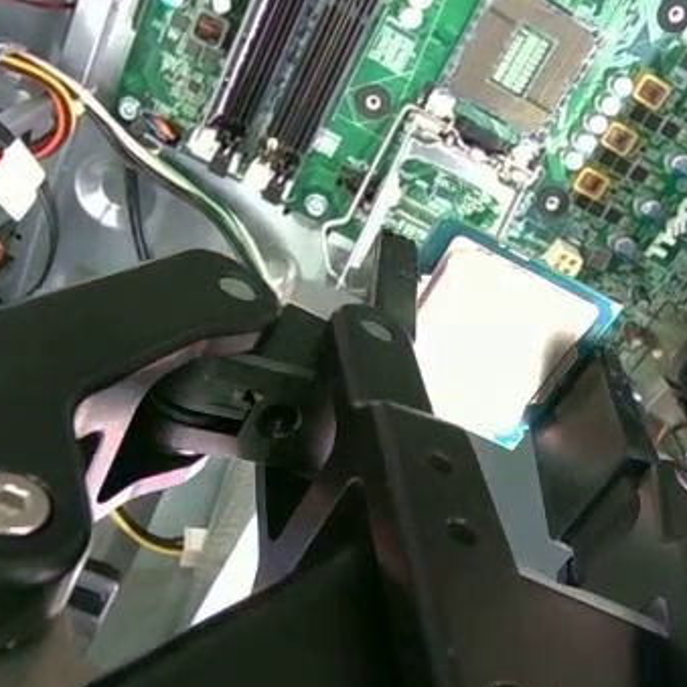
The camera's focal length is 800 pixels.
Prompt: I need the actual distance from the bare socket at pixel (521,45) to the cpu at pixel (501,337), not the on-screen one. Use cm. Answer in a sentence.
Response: The distance from the bare socket to the cpu is 16.2 cm.

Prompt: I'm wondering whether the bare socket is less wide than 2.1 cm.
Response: no

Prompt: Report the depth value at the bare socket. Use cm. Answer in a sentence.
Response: Relative to the camera, the bare socket sits at a depth of 26.9 cm.

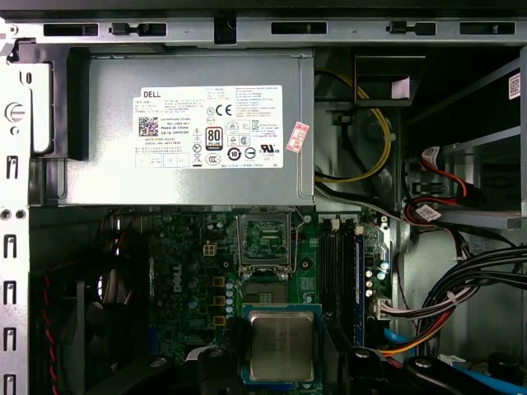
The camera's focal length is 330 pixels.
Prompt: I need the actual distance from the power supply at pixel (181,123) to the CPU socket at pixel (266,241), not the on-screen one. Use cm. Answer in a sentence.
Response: The distance from the power supply to the CPU socket is 16.7 cm.

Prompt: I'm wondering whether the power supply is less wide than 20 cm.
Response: yes

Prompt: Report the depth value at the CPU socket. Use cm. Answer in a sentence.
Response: Relative to the camera, the CPU socket sits at a depth of 30.9 cm.

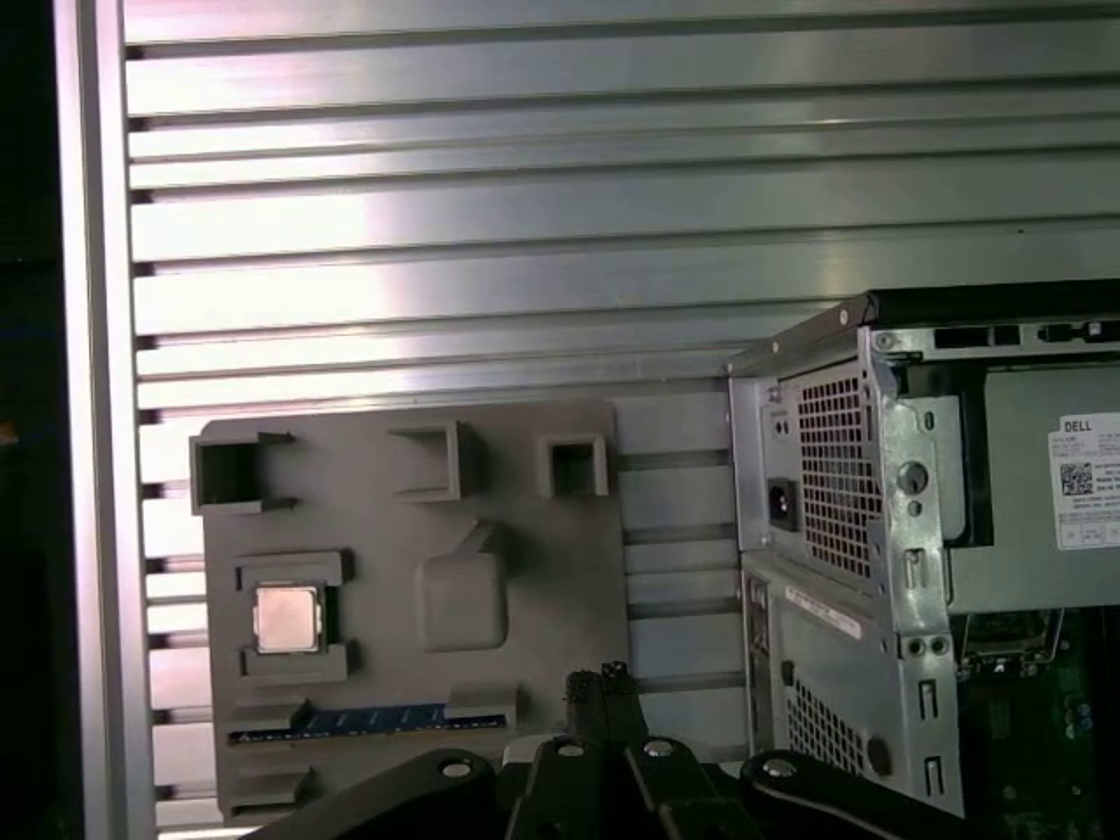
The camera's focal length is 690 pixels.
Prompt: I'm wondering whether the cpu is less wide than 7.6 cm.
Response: yes

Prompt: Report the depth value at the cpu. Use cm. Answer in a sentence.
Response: Relative to the camera, the cpu sits at a depth of 34.7 cm.

